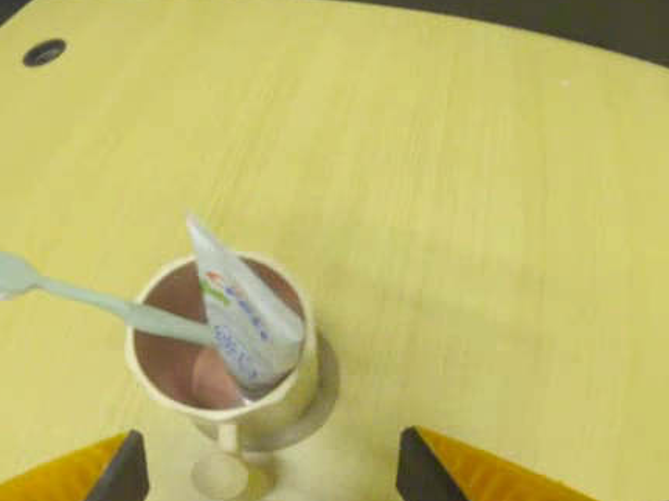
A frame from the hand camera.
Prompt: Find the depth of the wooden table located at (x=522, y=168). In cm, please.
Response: 36.9 cm

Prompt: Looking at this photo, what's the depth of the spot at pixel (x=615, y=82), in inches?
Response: 17.0 in

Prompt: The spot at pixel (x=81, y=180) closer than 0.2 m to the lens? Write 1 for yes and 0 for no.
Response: 0

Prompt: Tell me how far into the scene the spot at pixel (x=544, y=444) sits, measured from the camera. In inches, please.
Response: 10.3 in

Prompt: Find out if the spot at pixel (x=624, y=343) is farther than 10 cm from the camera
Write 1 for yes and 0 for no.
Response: 1

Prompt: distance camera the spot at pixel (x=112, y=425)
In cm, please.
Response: 26.4 cm

